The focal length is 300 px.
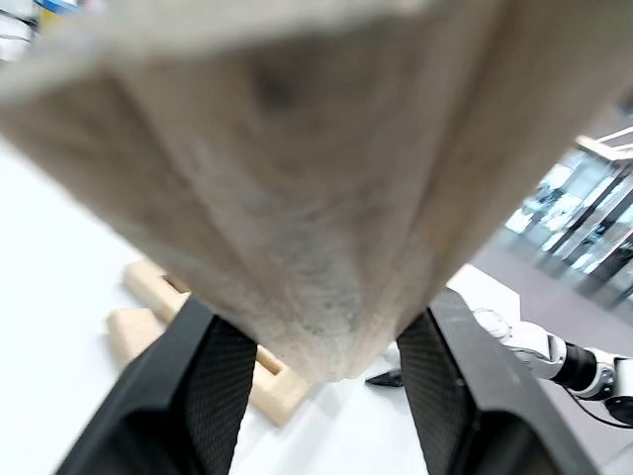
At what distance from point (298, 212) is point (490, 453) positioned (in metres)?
0.054

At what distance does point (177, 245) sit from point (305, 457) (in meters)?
0.277

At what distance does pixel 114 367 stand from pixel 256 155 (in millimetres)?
299

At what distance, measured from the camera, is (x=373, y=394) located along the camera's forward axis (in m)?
0.351

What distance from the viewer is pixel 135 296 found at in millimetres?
326

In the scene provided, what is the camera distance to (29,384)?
0.224 m

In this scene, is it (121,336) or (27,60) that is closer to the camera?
(27,60)

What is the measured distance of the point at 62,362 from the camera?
246mm

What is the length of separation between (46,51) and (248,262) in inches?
1.44

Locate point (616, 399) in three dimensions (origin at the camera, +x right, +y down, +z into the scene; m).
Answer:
(0.386, 0.185, 0.386)

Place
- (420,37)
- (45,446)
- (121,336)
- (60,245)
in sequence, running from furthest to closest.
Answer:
1. (60,245)
2. (121,336)
3. (45,446)
4. (420,37)

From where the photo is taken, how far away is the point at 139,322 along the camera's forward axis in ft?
0.929

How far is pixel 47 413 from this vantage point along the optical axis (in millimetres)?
215

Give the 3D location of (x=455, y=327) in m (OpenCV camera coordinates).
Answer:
(0.028, 0.015, 0.064)

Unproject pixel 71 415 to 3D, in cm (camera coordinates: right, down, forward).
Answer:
(-18.6, 11.6, 22.0)

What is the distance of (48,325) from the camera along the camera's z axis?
265 millimetres

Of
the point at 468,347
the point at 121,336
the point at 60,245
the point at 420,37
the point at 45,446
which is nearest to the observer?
the point at 420,37

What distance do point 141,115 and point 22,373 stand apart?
303mm

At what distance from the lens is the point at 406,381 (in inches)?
3.11

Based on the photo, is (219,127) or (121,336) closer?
(219,127)

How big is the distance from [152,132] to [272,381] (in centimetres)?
28.4

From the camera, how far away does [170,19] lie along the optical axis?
33 millimetres

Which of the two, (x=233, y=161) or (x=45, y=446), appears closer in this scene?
(x=233, y=161)
